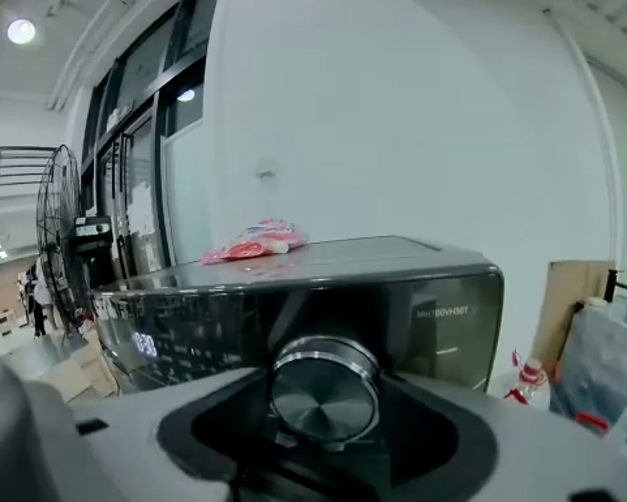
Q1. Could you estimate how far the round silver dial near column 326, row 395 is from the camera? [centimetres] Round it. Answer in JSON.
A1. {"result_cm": 7}

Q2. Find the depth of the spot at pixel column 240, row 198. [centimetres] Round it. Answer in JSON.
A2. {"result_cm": 99}

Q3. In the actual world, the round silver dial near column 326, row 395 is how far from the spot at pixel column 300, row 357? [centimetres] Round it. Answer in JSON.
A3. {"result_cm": 2}

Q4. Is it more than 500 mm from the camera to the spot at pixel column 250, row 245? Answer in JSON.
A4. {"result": false}

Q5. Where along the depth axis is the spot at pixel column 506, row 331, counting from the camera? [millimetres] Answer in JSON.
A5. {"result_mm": 635}

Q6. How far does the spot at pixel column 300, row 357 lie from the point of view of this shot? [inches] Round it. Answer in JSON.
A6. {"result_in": 3}

